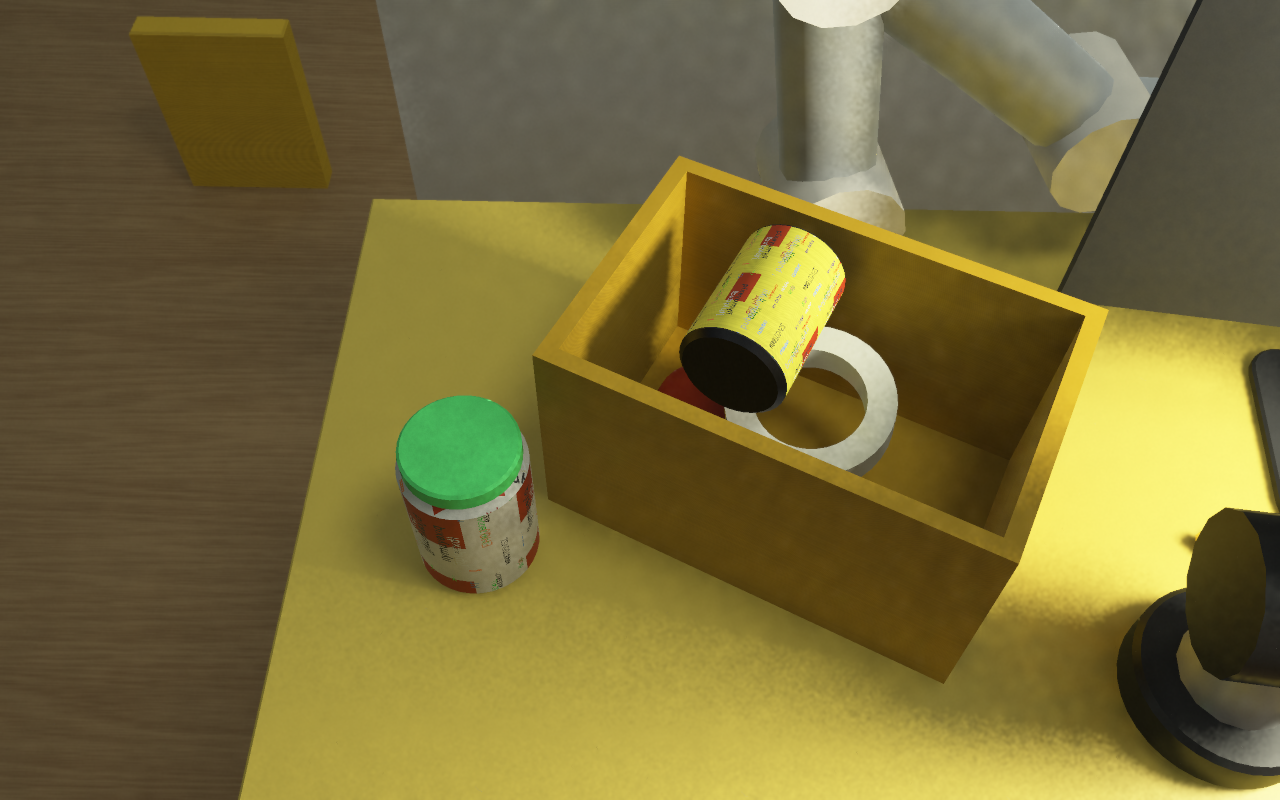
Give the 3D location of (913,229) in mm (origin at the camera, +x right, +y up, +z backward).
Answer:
(240, 149, -964)

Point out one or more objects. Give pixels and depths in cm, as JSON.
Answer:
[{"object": "can", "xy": [763, 319], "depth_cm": 67.2}]

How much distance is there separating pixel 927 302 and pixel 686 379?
17.2cm

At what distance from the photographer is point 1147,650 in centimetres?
70.0

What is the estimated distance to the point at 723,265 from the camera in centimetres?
81.2

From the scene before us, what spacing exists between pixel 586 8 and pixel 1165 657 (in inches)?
28.70

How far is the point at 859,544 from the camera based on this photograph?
2.115ft

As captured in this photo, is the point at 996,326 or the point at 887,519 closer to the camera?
the point at 887,519

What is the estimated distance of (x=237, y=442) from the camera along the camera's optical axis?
5.975 ft

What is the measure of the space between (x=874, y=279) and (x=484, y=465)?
29.3cm

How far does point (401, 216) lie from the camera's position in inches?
38.04

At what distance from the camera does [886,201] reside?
31.67 inches

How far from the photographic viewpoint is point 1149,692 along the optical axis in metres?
0.684

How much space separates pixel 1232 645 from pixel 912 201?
713 mm

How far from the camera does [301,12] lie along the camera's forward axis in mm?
2507

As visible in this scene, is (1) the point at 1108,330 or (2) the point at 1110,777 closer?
(2) the point at 1110,777

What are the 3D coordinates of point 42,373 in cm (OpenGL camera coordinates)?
(-103.2, 4.6, -190.0)

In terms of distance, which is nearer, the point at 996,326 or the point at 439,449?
the point at 439,449
